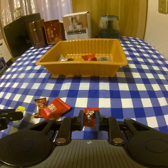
In the real scene, the red packet located at (54, 110) and the small red candy located at (90, 117) are separated by 10 centimeters, point to point.
The real-world distance between pixel (123, 40) and the brown candy located at (39, 105) is approximately 58 centimeters.
From the lens, the red packet located at (54, 110) is about 19 centimeters away.
The distance from the camera to the small red candy located at (90, 117) comes out to 13 centimeters.
